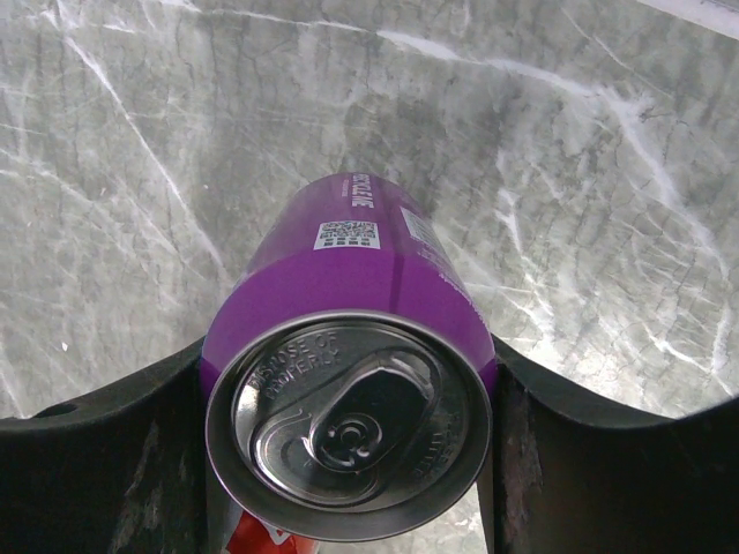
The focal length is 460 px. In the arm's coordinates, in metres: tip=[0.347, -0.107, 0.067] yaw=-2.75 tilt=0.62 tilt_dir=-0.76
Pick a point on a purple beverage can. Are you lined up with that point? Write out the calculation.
Purple beverage can: pixel (348, 366)
Spot straight below the gripper: (368, 325)
Error right in the image ≈ 0.013 m, ignoring height (the point only appears left of the landing spot because of the viewpoint)
Error up in the image ≈ 0.018 m, ignoring height (the point only appears below the landing spot because of the viewpoint)
Image right, in the arm's axes = (cos(yaw), sin(yaw)) = (cos(-2.75), sin(-2.75)) = (-0.924, -0.382)
Image up, in the arm's axes = (-sin(yaw), cos(yaw)) = (0.382, -0.924)
Move = error right × image right + error up × image up = 0.013 × (-0.924, -0.382) + 0.018 × (0.382, -0.924) = (-0.005, -0.022) m
Target = tip + move = (0.347, -0.107) + (-0.005, -0.022) = (0.342, -0.129) m
Distance to move = √((-0.005)² + (-0.022)²) = 0.023 m
Lined up (within 0.02 m)? 0.023 ≥ 0.02, so no
